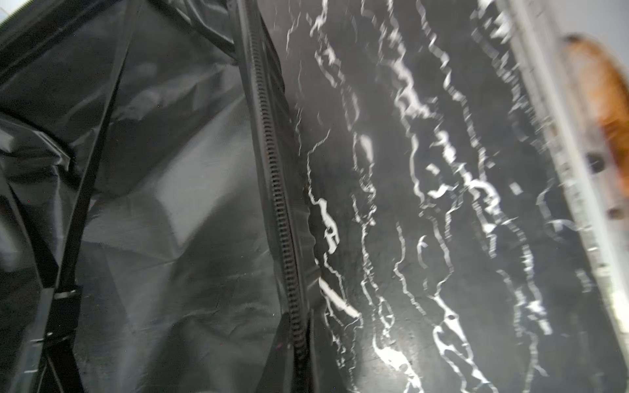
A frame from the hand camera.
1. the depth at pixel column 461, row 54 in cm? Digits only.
20.9
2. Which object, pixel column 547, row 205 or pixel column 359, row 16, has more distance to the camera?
pixel column 359, row 16
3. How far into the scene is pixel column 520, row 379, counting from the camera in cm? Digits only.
18.5
